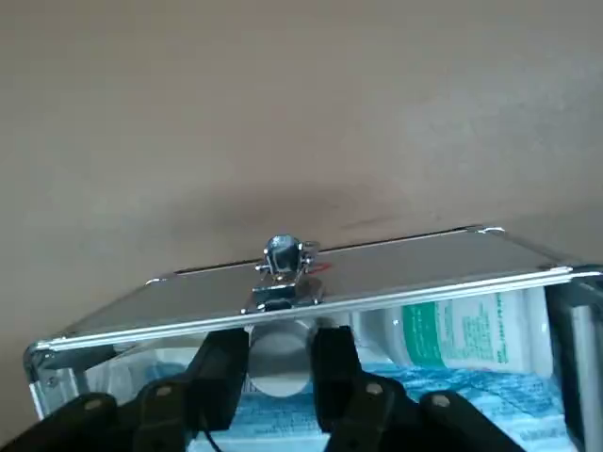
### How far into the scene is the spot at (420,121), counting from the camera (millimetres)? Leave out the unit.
236

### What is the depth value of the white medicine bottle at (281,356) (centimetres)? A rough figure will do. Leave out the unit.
13

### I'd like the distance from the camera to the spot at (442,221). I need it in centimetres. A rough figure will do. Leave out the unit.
24

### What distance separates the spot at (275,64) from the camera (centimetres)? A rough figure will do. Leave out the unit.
24

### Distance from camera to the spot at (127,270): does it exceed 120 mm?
Yes

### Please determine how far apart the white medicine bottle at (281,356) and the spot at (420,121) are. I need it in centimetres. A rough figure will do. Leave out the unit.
18

